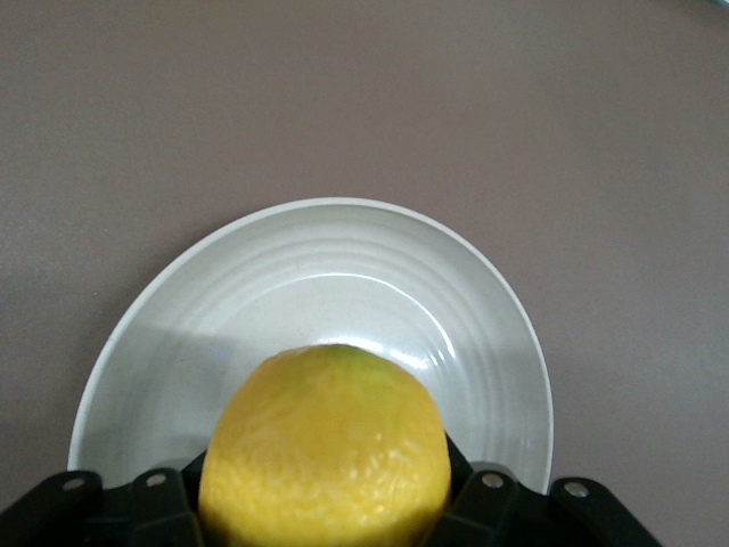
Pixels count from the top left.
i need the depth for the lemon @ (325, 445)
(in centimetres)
About 9.2 centimetres.

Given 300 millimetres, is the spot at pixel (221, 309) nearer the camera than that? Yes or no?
Yes.

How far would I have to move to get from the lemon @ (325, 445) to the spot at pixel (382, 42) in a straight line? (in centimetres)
About 19.9 centimetres.

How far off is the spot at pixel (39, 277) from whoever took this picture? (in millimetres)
About 160 millimetres.

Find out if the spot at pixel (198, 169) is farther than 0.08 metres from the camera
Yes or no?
Yes.

